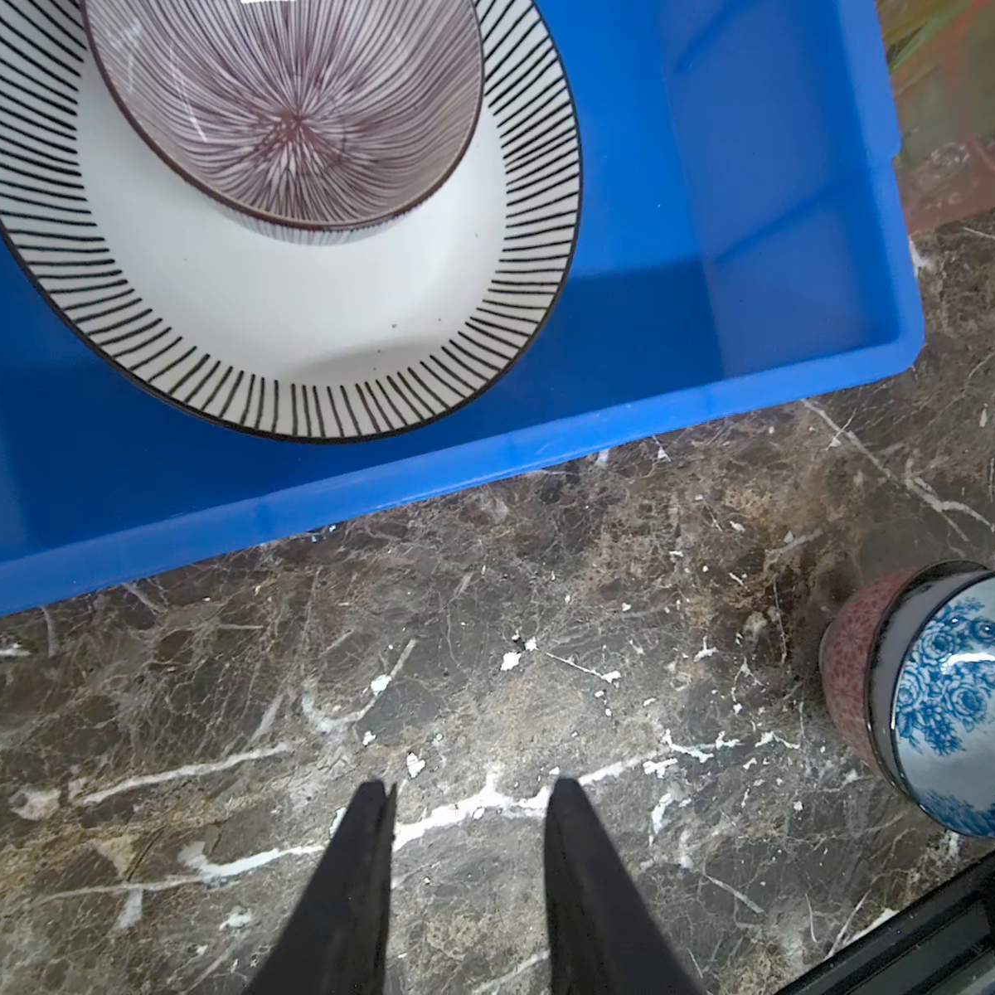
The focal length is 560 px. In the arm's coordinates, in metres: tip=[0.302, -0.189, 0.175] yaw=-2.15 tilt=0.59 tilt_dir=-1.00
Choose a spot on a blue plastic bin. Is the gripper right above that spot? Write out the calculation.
Blue plastic bin: at (454, 470)
Going straight down, the gripper lands at: (365, 641)
Gap right in the picture ≈ 0.015 m
Gap up in the picture ≈ 0.063 m
Picture right, in the arm's axes = (cos(yaw), sin(yaw)) = (cos(-2.15), sin(-2.15)) = (-0.547, -0.837)
Picture up, in the arm's axes = (-sin(yaw), cos(yaw)) = (0.837, -0.547)
Move = gap right × picture right + gap up × picture up = 0.015 × (-0.547, -0.837) + 0.063 × (0.837, -0.547) = (0.045, -0.047) m
New position = tip + move = (0.302, -0.189) + (0.045, -0.047) = (0.347, -0.236) m
Length of the move = √(0.045² + (-0.047)²) = 0.065 m
Lined up (within 0.02 m)? 0.065 ≥ 0.02, so no
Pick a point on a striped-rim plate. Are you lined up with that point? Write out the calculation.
Striped-rim plate: at (299, 346)
Going straight down, the gripper lands at: (365, 641)
Gap right in the picture ≈ -0.030 m
Gap up in the picture ≈ 0.114 m
Picture right, in the arm's axes = (cos(yaw), sin(yaw)) = (cos(-2.15), sin(-2.15)) = (-0.547, -0.837)
Picture up, in the arm's axes = (-sin(yaw), cos(yaw)) = (0.837, -0.547)
Move = gap right × picture right + gap up × picture up = -0.030 × (-0.547, -0.837) + 0.114 × (0.837, -0.547) = (0.112, -0.037) m
New position = tip + move = (0.302, -0.189) + (0.112, -0.037) = (0.414, -0.226) m
Length of the move = √(0.112² + (-0.037)²) = 0.118 m
Lined up (within 0.02 m)? 0.118 ≥ 0.02, so no
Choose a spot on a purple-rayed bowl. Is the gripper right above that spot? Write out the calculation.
Purple-rayed bowl: at (290, 112)
Going straight down, the gripper lands at: (365, 641)
Gap right in the picture ≈ -0.034 m
Gap up in the picture ≈ 0.189 m
Picture right, in the arm's axes = (cos(yaw), sin(yaw)) = (cos(-2.15), sin(-2.15)) = (-0.547, -0.837)
Picture up, in the arm's axes = (-sin(yaw), cos(yaw)) = (0.837, -0.547)
Move = gap right × picture right + gap up × picture up = -0.034 × (-0.547, -0.837) + 0.189 × (0.837, -0.547) = (0.177, -0.075) m
New position = tip + move = (0.302, -0.189) + (0.177, -0.075) = (0.479, -0.264) m
Length of the move = √(0.177² + (-0.075)²) = 0.192 m
Lined up (within 0.02 m)? 0.192 ≥ 0.02, so no
